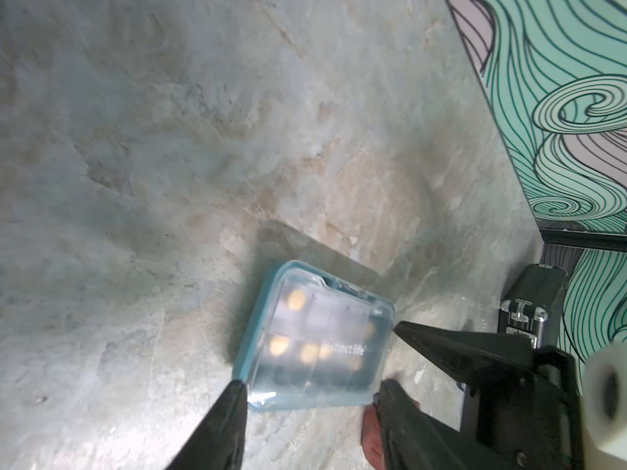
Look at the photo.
- Between the spot at pixel (613, 191) and the box seen at (316, 338), which is nearer the lens?
- The box seen at (316, 338).
- Tell me the distance from the viewpoint to the spot at pixel (8, 411).
- Roughly 8.7 cm.
- The spot at pixel (62, 431) vs the spot at pixel (411, 269), which is nearer the lens?
- The spot at pixel (62, 431).
- Tell me the distance between the camera and the spot at pixel (297, 217).
- Roughly 15.8 cm.
